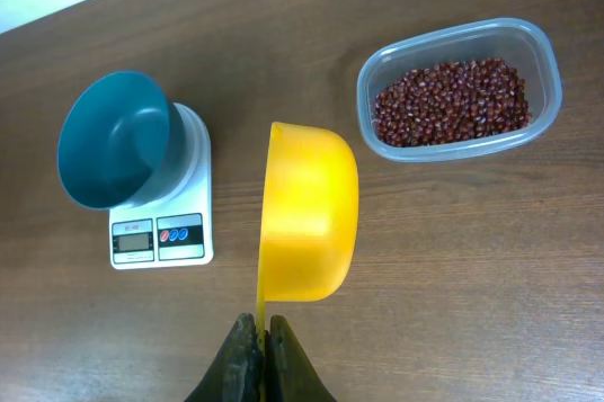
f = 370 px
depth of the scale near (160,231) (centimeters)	47.0
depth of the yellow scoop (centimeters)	10.1
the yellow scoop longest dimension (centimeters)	5.2
